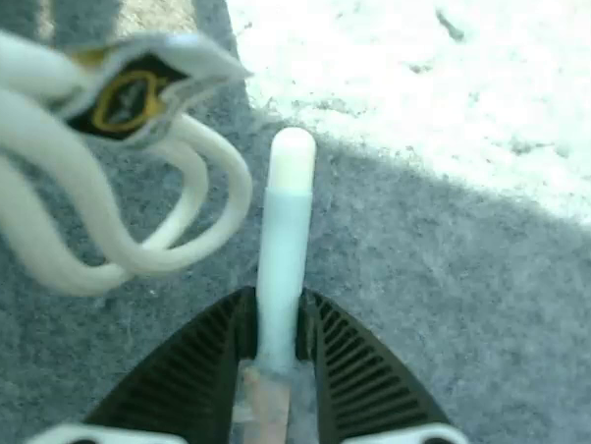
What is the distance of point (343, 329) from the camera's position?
0.367 feet

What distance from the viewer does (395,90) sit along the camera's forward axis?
0.158 m

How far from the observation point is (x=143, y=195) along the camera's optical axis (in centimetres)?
17.4

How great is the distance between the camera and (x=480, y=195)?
16.1 cm

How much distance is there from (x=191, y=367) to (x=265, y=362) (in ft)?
0.117

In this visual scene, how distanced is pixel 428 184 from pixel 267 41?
0.078 m

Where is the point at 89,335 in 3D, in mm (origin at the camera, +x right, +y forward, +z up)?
(-85, 186, -47)

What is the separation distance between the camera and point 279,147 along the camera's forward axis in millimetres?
118

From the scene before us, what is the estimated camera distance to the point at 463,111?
0.514ft

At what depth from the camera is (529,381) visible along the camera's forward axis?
6.75 inches

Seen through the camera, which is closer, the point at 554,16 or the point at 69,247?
the point at 554,16

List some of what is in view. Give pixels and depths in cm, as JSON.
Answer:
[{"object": "white pen", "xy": [287, 209], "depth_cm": 12.0}]

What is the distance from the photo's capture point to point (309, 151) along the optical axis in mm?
119

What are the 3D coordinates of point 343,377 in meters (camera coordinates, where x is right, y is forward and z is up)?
(0.010, 0.094, -0.033)

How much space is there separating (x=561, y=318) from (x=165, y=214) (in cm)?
15.6

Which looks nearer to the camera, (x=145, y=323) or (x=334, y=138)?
(x=334, y=138)

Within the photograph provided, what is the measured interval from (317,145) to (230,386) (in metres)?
0.094
